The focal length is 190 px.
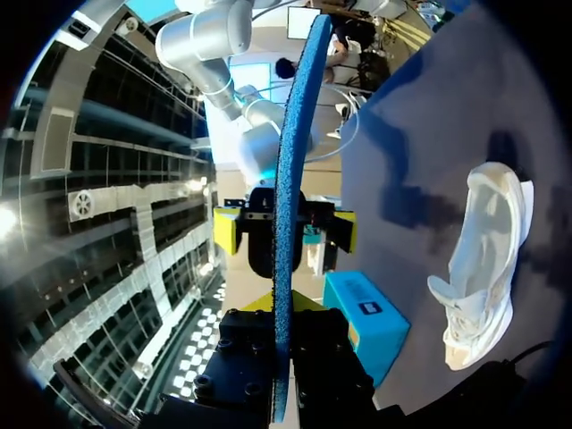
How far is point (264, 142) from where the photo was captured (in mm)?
339

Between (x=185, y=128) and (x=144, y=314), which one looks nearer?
(x=144, y=314)

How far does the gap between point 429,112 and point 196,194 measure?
8.072 m

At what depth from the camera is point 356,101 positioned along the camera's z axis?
47.42 inches

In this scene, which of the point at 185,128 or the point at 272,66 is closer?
the point at 272,66

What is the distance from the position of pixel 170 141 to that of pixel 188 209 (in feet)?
9.414

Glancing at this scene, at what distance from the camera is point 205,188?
762.6 centimetres

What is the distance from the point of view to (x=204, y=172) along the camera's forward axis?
7.487 meters

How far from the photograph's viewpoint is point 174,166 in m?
6.045

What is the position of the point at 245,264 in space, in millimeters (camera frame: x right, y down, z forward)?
(-578, 678, 2699)

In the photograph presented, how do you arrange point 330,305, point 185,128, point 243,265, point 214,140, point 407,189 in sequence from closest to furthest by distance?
point 407,189
point 330,305
point 214,140
point 243,265
point 185,128

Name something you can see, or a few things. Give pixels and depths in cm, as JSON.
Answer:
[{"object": "insole", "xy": [289, 223], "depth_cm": 6.3}]

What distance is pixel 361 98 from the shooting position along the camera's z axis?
3.972 ft

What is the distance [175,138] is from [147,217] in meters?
2.829

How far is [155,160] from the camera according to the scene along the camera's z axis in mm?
5056

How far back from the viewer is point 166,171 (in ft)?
18.581

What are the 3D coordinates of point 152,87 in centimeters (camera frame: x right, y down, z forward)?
(-434.4, -434.2, 389.8)

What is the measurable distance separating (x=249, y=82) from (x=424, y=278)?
6.071 ft
